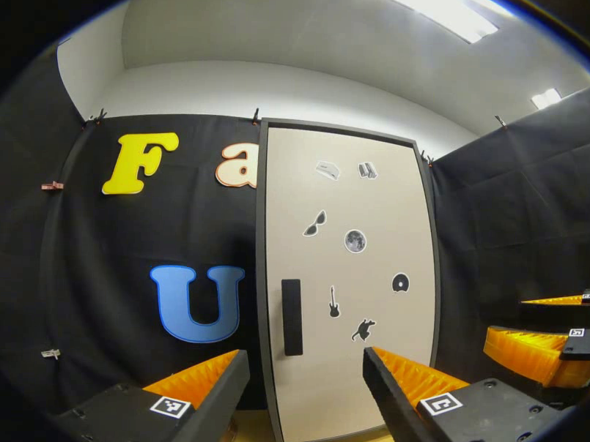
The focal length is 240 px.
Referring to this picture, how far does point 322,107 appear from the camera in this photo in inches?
50.50

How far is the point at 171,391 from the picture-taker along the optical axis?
71mm

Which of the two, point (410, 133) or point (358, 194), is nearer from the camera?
point (358, 194)

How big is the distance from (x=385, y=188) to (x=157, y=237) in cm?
70.6

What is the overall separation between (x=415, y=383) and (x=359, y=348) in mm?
329

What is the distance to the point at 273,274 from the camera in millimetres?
373

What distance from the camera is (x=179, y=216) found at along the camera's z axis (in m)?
0.745

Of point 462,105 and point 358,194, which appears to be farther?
point 462,105

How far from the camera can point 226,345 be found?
0.662 meters

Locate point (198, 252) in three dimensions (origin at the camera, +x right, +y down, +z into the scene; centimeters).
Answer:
(-32.6, 11.3, 73.5)

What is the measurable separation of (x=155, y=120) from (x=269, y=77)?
819mm

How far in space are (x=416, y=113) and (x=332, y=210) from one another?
1.860m

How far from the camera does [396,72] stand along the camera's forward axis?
1.425 meters

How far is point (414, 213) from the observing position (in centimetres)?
45.3

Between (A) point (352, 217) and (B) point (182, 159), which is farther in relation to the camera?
(B) point (182, 159)

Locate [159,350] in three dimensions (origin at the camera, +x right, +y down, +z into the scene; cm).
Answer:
(-46.2, 47.7, 57.1)

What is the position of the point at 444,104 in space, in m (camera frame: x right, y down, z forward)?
(1.338, -1.263, 1.574)

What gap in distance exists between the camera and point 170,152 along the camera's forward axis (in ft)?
2.606

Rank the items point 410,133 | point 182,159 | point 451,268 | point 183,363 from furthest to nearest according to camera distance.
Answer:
1. point 410,133
2. point 451,268
3. point 182,159
4. point 183,363

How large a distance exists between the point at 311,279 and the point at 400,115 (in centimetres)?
174.7

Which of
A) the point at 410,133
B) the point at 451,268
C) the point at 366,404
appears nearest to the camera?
the point at 366,404

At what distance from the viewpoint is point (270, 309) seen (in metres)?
0.354

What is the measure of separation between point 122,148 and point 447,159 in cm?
172.3
